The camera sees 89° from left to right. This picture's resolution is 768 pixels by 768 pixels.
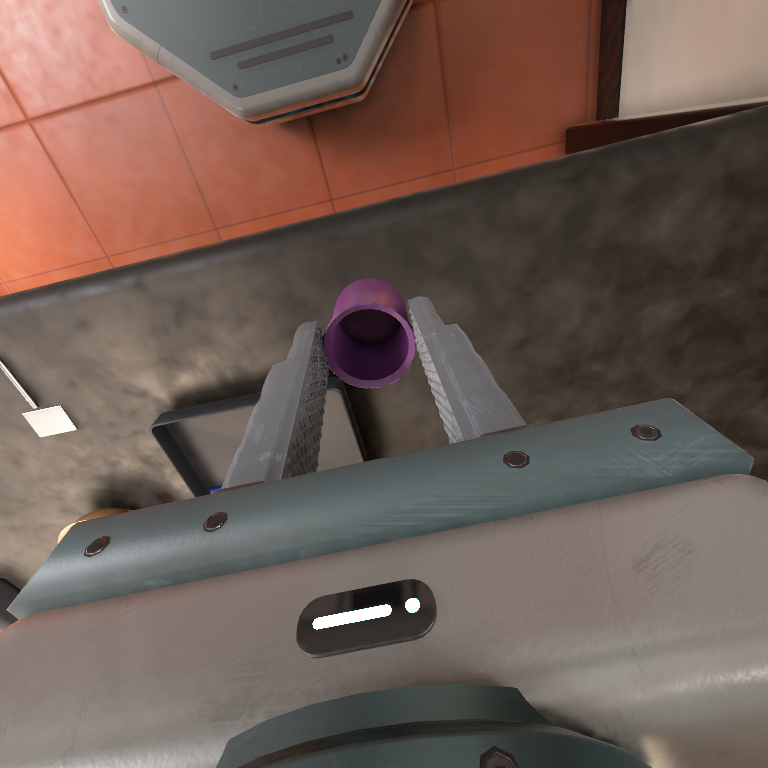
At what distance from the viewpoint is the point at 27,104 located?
0.889m

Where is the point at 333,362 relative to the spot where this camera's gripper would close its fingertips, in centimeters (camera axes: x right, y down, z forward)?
(-1.8, 1.7, -0.4)

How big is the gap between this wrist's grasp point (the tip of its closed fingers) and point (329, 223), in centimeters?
19.9

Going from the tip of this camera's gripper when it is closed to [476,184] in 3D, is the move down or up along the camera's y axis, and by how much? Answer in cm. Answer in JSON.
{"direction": "up", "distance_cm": 15.0}

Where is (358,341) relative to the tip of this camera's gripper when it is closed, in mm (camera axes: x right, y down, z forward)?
(-7, 1, 40)

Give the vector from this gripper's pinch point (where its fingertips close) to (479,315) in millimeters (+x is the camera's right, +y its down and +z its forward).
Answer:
(108, -42, 195)

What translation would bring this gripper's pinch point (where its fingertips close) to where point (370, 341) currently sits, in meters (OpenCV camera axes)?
(0.000, 0.001, 0.040)

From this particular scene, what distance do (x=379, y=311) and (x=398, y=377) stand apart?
5.2cm

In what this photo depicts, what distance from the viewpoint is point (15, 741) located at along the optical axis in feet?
0.158

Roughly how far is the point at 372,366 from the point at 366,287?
1.74 inches

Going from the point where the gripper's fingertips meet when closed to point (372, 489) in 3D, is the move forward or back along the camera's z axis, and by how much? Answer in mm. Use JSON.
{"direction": "back", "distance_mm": 133}

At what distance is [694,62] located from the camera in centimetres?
63.0

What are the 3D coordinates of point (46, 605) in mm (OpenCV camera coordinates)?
(-58, 38, 67)

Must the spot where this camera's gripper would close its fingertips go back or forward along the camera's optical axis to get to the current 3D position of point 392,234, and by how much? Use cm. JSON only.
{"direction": "forward", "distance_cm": 15.2}

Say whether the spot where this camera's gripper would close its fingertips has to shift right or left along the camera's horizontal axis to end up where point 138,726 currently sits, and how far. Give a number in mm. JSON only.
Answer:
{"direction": "left", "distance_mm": 21}

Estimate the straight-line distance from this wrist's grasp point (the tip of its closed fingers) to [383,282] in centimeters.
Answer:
3.9

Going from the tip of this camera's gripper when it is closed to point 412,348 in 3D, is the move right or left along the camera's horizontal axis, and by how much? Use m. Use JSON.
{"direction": "right", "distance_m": 0.023}

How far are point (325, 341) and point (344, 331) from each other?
4.9cm

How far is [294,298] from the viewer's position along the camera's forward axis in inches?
15.26

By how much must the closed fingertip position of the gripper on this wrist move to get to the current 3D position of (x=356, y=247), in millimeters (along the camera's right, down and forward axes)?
(-17, -100, 157)
